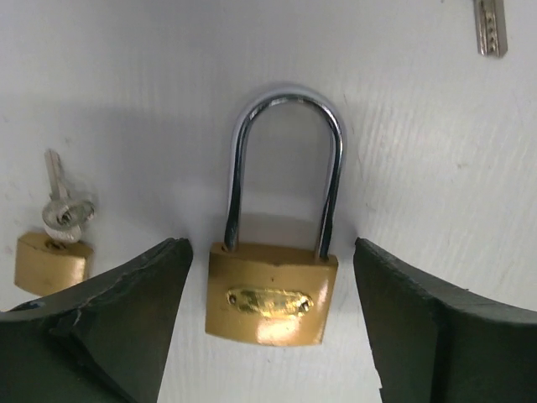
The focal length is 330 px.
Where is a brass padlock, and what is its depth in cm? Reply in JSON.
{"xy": [269, 291], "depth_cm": 14.4}
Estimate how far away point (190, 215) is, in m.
0.148
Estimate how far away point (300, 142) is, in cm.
13.6
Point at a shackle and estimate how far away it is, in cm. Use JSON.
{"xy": [299, 94], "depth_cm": 13.0}
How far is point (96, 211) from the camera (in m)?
0.147
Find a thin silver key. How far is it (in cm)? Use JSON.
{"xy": [491, 27], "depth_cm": 12.1}
